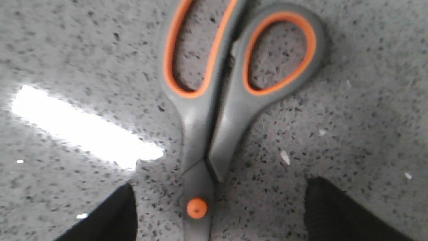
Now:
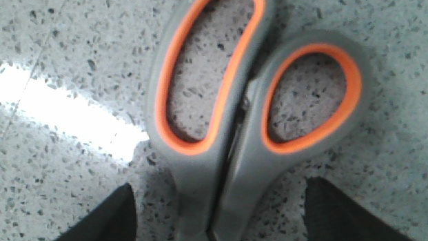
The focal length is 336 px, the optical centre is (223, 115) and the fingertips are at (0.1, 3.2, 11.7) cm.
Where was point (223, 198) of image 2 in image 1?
[216, 133]
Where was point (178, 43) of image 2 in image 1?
[180, 16]
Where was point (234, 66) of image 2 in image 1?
[221, 30]
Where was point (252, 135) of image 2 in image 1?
[236, 82]
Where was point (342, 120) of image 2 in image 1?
[304, 68]
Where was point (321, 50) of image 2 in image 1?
[287, 17]
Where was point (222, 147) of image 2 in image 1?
[214, 92]
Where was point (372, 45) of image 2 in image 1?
[326, 15]
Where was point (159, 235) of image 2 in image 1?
[168, 166]
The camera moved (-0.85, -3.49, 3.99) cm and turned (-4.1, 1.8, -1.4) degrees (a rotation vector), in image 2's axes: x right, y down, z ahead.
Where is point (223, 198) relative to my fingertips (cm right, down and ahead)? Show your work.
Match in image 1: (216, 133)
Lens distortion: small
Without the rotation = (216, 133) rotated by (4.1, -1.8, 1.4) degrees = (205, 109)
Parallax in y = 109 - 198 = -89 px
Pixels from centre = 109 - 115 = -6 px
Depth = (focal length * move down - pixels from centre * move ahead) / parallax = (336 * (-3.49) - (-6) * 3.99) / (-89) = (-1172.64 - (-23.94)) / (-89) = -1148.7 / (-89) = 12.9 cm
Right of the camera = (x - centre x) * depth / focal length = (223 - 223) * 12.9 / 336 = 0.0 cm
Down from the camera = (y - centre y) * depth / focal length = (198 - 115) * 12.9 / 336 = 3.2 cm
Offset = (right, down, depth) - fingertips = (0.0, 3.2, 12.9) - (0.1, 3.2, 11.7) = (-0.1, 0.0, 1.2) cm
Would closing now pinch that exact spot? maybe
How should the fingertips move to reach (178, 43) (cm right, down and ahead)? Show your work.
Match in image 1: (180, 16)
Lens distortion: small
Without the rotation = (180, 16) rotated by (4.1, -1.8, 1.4) degrees = (171, -12)
Parallax in y = -12 - 43 = -55 px
Pixels from centre = -12 - 115 = -127 px
Depth = (focal length * move down - pixels from centre * move ahead) / parallax = (336 * (-3.49) - (-127) * 3.99) / (-55) = (-1172.64 - (-506.73)) / (-55) = -665.91 / (-55) = 12.1 cm
Right of the camera = (x - centre x) * depth / focal length = (178 - 223) * 12.1 / 336 = -1.6 cm
Down from the camera = (y - centre y) * depth / focal length = (43 - 115) * 12.1 / 336 = -2.6 cm
Offset = (right, down, depth) - fingertips = (-1.6, -2.6, 12.1) - (0.1, 3.2, 11.7) = (-1.7, -5.8, 0.4) cm
Would closing now pinch that exact spot? no
